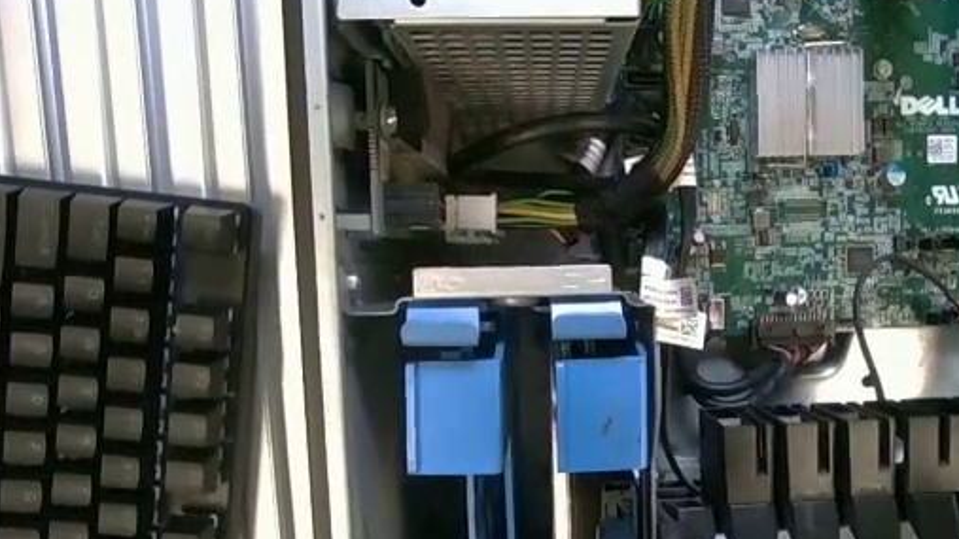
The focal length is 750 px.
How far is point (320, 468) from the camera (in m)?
0.15
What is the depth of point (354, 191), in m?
0.17
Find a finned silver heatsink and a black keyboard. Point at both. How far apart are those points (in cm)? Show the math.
Finned silver heatsink: at (806, 87), depth ≈ 29.7 cm
Black keyboard: at (118, 292), depth ≈ 28.3 cm
Gap in the image plane ≈ 28.0 cm
Depth gap = 29.7 - 28.3 = 1.4 cm
Straight-line distance = √(gap in the image plane² + depth gap²) = √(28.0² + 1.4²) = 28.0 cm
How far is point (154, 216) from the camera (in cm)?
28.0
